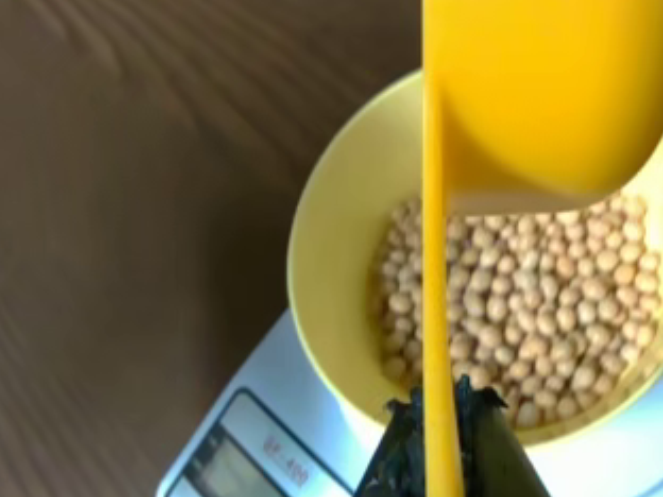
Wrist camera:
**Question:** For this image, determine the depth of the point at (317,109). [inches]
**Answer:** The depth is 13.2in.

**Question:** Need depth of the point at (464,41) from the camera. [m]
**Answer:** Approximately 0.091m.

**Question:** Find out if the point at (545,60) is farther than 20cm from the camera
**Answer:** nope

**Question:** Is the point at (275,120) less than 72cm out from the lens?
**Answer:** yep

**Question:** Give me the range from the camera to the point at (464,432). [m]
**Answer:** Close to 0.082m.

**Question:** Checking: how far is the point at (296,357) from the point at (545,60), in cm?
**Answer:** My estimate is 19.2cm.

